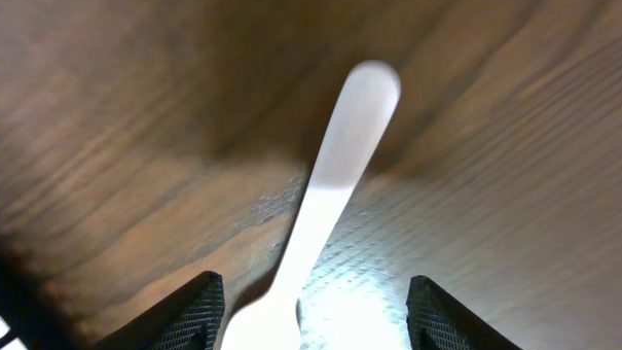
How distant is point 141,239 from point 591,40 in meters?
0.212

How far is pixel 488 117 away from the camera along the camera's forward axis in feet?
0.456

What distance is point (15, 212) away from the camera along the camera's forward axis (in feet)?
0.521

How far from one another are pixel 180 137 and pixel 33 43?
0.076m

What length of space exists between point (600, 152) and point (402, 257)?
94 mm

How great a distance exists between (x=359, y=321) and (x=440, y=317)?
0.299 feet

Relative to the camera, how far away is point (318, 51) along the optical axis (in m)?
0.139

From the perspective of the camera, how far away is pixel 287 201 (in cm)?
15.0

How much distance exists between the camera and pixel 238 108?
0.475 ft

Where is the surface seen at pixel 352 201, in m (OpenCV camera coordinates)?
(0.018, 0.012, 0.148)

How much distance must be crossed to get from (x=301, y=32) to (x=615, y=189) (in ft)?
0.488

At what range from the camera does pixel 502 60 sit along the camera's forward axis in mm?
135

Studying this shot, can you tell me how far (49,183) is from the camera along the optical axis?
6.13 inches

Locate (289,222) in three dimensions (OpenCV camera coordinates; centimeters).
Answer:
(-1.0, 2.2, 15.1)

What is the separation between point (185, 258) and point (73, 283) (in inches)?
2.34

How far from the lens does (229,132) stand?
0.147 metres

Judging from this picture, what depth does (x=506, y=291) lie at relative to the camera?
0.490ft

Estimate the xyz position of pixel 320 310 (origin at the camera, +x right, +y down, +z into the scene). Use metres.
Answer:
(0.004, 0.064, 0.156)
